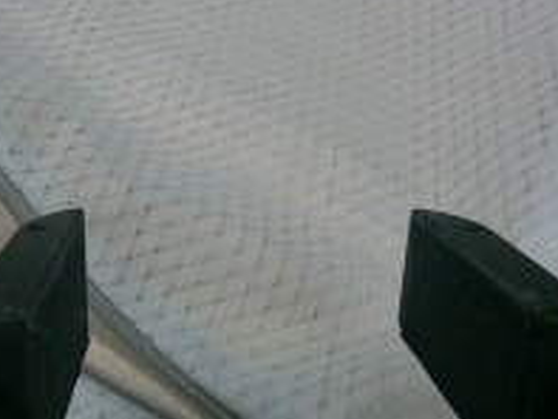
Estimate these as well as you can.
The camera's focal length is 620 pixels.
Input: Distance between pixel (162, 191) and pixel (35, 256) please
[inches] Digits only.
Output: 3.4
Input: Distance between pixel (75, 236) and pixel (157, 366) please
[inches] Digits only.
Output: 2.5
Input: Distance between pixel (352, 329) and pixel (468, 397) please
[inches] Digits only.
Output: 2.8
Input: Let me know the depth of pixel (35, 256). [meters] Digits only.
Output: 0.079
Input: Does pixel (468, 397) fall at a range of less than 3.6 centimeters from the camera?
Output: No
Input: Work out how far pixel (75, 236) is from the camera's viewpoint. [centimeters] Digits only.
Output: 8.7
